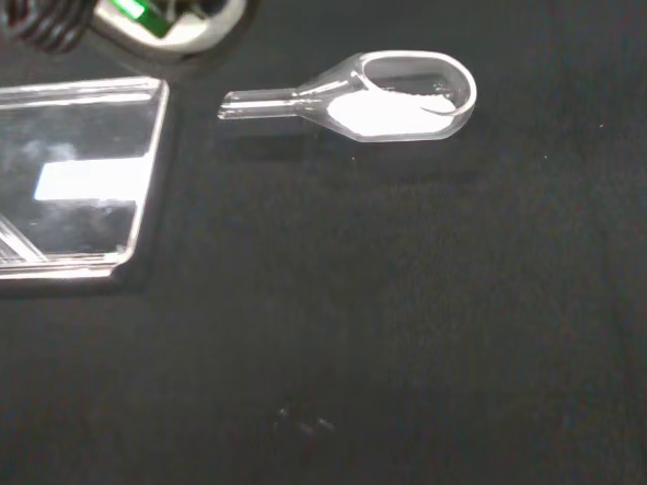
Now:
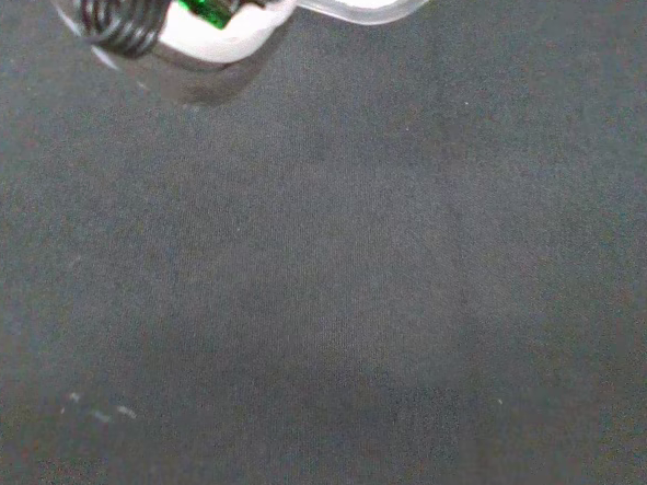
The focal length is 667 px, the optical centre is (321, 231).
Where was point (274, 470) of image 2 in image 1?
[453, 472]
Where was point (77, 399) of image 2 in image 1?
[285, 414]
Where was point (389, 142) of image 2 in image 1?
[529, 170]
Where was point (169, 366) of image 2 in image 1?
[354, 385]
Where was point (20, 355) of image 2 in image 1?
[238, 381]
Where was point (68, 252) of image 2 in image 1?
[264, 295]
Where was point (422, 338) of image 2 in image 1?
[578, 351]
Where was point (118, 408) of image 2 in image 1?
[319, 421]
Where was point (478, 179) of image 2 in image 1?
[621, 195]
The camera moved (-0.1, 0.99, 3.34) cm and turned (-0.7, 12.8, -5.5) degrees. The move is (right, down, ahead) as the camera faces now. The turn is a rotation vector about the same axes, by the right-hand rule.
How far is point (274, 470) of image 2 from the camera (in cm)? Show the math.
Match in image 1: (453, 472)
Lens distortion: small
With the camera's turn undone = (453, 472) rotated by (0.7, -12.8, 5.5) degrees = (280, 464)
Shift in x = 280 - 274 = 6 px, too small to triangulate
Estimated depth ~ 18.0 cm
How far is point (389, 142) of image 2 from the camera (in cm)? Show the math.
Match in image 1: (529, 170)
Lens distortion: small
With the camera's turn undone = (529, 170) rotated by (0.7, -12.8, 5.5) degrees = (379, 177)
Shift in y = 177 - 142 = 35 px
Pixels from centre = 177 - 231 = -54 px
Depth = (focal length * move down - pixels from centre * move ahead) / shift = (667 * 0.99 - (-54) * 3.34) / 35 = (660.33 - (-180.36)) / 35 = 840.69 / 35 = 24.0 cm
